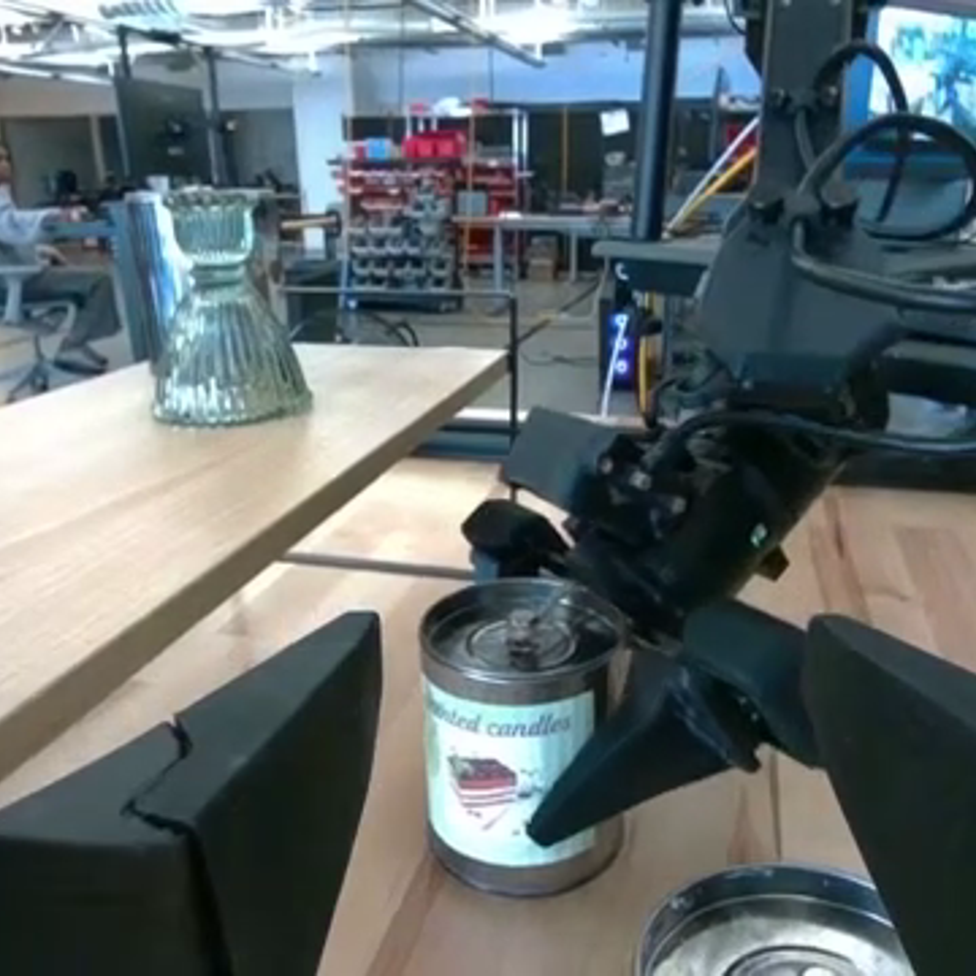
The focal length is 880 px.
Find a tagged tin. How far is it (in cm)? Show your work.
Location: (519, 635)
Edge pixels: (521, 581), (521, 893)
Apparent span = 893 − 581 = 312 px
True span ≈ 10.5 cm
Distance from the camera = focal length × true span / apparent span = 880 × 10.5 / 312 = 29.6 cm
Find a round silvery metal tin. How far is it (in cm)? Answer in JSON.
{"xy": [771, 920], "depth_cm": 23.5}
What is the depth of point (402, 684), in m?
0.397
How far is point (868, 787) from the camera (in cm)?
9.0
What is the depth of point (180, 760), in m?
0.067
